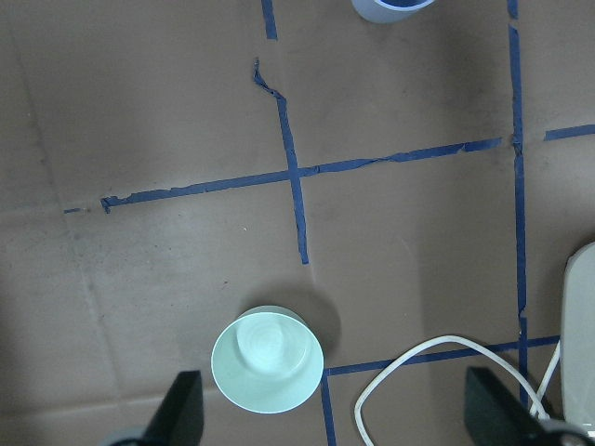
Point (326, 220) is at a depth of 464mm.
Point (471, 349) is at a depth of 502mm.
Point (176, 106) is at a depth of 434mm.
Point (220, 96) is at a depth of 432mm.
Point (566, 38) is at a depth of 424mm.
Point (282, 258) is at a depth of 474mm.
